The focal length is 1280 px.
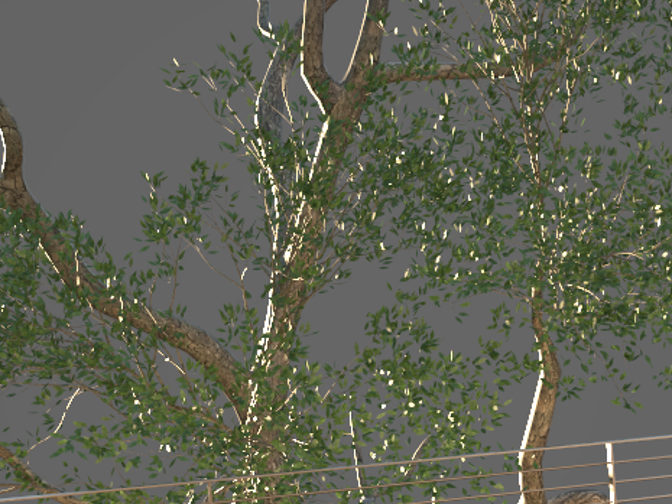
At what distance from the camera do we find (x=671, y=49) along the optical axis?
901cm

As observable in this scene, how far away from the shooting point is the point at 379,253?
9159 mm

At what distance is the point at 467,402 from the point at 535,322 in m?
1.76

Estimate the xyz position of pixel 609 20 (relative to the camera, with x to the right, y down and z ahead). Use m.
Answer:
(1.88, -1.59, 8.71)

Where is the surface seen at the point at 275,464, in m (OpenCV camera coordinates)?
(-0.61, 2.17, 13.15)

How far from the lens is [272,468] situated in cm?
1313

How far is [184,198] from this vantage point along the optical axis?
880 centimetres

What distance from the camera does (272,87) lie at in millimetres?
15303

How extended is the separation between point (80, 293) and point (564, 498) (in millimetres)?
5854

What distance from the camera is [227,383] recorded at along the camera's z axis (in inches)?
515

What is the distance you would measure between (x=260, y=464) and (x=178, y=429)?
1074 mm

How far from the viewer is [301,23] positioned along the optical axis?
15.6 metres

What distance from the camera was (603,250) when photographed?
871 cm

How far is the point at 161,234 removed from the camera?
328 inches

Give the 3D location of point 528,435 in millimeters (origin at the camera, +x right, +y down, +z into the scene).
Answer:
(1595, 1529, 10489)
